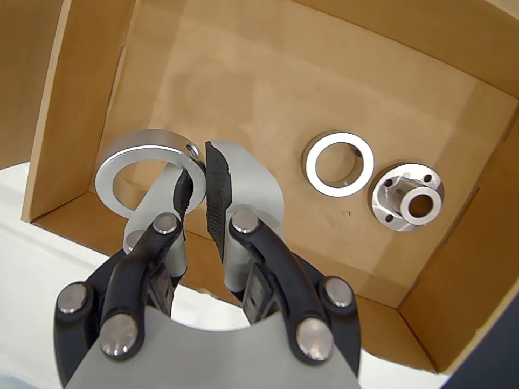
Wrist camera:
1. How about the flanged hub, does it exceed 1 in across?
Yes
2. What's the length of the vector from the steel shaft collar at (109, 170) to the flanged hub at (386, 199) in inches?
About 7.8 in, straight-line.
